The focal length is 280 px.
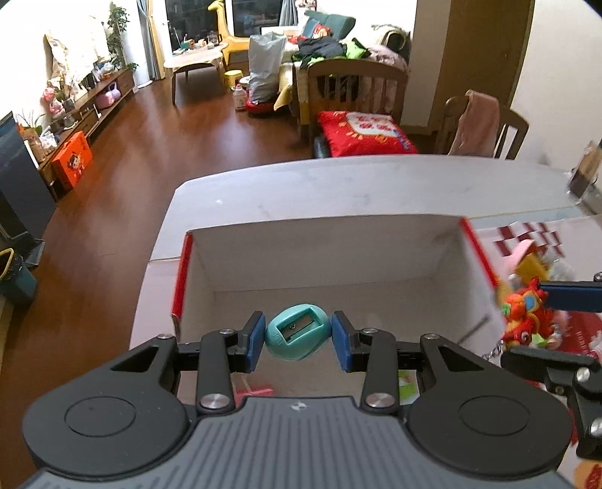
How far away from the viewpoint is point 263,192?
436 millimetres

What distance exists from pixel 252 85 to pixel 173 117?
910mm

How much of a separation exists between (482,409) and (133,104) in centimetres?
400.4

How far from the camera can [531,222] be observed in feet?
1.289

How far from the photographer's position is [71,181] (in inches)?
65.90

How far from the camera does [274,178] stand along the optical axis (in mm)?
458

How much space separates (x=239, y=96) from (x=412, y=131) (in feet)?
5.103

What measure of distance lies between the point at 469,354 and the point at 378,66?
1.253 meters

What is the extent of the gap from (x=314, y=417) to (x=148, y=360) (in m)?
0.061

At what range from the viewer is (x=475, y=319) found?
0.229 m

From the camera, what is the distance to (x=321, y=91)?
1.514 metres

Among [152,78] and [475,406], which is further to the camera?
[152,78]

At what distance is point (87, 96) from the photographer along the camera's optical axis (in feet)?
6.766

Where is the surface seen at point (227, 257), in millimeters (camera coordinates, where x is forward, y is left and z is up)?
(271, 69, -7)

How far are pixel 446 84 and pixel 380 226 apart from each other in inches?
88.68

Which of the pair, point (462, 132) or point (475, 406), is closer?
point (475, 406)

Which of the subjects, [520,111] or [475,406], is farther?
[520,111]

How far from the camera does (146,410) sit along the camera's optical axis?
0.050 metres

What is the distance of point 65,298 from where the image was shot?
1106 mm

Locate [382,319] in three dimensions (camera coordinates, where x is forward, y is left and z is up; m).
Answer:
(0.295, -0.094, -0.075)

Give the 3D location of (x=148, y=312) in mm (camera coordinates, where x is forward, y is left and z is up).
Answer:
(301, 180, -75)

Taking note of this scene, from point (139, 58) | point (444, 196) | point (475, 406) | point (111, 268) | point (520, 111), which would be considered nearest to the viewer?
point (475, 406)

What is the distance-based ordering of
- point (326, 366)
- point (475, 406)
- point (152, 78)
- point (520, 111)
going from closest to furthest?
point (475, 406) → point (326, 366) → point (520, 111) → point (152, 78)
